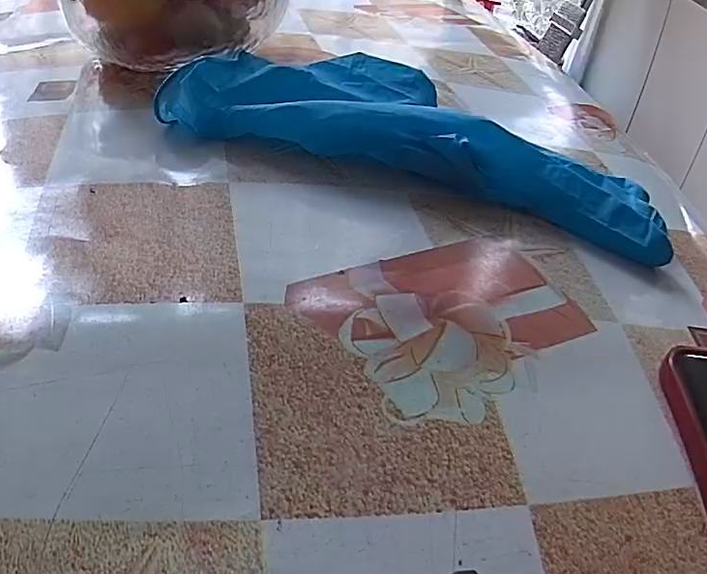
Say whether the spot at (648,368) is located less than 30 cm from the camera that shot this. Yes or no?
yes
Report the depth value at the spot at (105,0).
~23.7 cm
I'd like the distance from the camera to the spot at (490,372).
~16.5 cm
What's the distance to the spot at (550,278) from the camera position?
~20.6 cm
For the log: distance between the spot at (550,278) and the spot at (549,108)?
~17.7 cm
